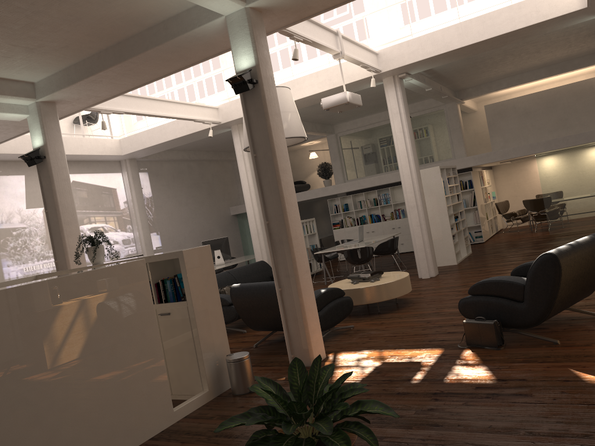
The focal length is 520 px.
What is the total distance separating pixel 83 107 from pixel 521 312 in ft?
28.8

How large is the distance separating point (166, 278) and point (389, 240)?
8444mm

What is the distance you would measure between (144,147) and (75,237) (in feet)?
22.0

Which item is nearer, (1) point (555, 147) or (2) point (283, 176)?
(2) point (283, 176)

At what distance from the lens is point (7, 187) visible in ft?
45.8

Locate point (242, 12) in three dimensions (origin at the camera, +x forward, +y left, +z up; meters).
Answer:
(7.04, 0.76, 2.88)

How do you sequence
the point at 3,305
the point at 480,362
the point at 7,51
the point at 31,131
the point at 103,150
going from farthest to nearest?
the point at 103,150 > the point at 31,131 > the point at 7,51 > the point at 480,362 > the point at 3,305

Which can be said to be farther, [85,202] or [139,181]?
[139,181]

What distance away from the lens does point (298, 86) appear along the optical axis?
1301 cm

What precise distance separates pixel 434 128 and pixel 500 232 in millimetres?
4994

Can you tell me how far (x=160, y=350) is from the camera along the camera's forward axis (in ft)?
19.3

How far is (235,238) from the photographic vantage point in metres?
22.2

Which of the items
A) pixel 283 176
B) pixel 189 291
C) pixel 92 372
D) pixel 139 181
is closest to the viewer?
pixel 92 372

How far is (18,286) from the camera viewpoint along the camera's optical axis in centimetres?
458

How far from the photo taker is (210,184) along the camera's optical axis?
21343mm

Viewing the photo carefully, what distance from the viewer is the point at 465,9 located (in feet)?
39.1

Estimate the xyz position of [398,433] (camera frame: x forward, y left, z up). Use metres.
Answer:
(4.60, -0.90, -1.88)

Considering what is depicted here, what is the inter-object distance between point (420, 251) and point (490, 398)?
7.78 metres

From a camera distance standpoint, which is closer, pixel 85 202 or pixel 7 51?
pixel 7 51

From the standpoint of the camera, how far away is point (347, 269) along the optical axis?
17.3 meters

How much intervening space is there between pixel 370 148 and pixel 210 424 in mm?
15609

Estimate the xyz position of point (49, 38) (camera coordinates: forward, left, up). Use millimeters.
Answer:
(7609, 3660, 2733)

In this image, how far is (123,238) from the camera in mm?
17031
